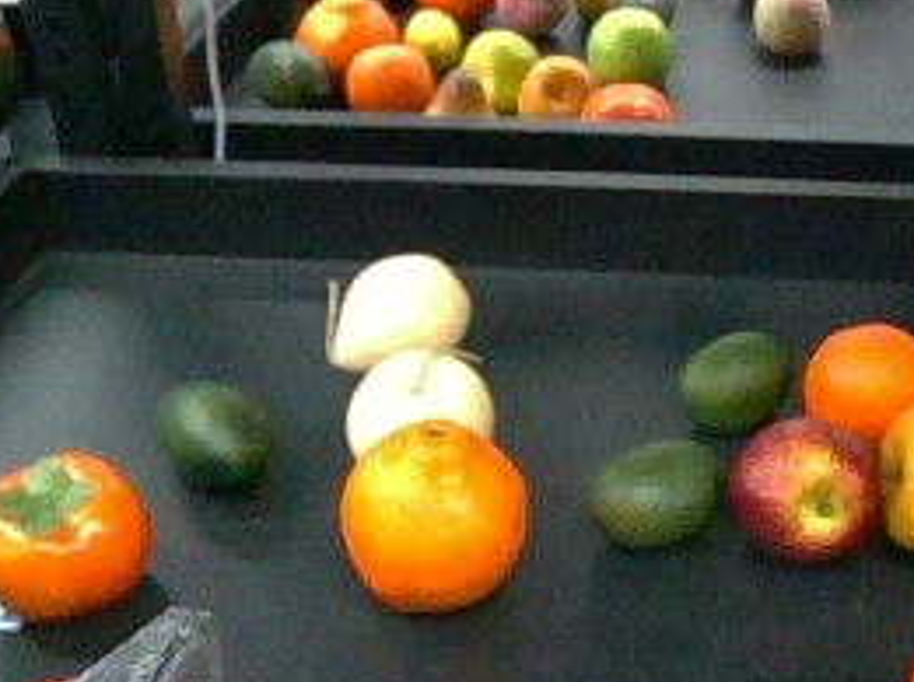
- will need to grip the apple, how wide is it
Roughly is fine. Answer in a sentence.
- The true width of the apple is 8 centimetres.
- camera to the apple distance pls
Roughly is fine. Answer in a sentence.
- The camera sees the apple at a depth of 74 centimetres.
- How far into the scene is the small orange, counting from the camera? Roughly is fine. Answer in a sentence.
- The camera sees the small orange at a depth of 82 centimetres.
